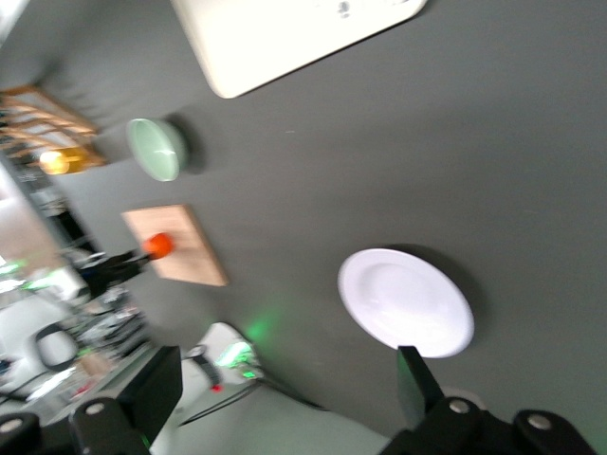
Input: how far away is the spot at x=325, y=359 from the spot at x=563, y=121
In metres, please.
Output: Looks like 0.704 meters.
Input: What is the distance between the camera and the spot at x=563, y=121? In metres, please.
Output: The depth is 0.363 meters.
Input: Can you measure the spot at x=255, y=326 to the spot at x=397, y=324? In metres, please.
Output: The distance is about 0.486 meters.
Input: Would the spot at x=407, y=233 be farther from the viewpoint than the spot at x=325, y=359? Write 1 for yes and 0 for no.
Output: 0
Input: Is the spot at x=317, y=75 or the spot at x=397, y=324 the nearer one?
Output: The spot at x=317, y=75 is closer to the camera.
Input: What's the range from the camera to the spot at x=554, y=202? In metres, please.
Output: 0.407 meters or so.
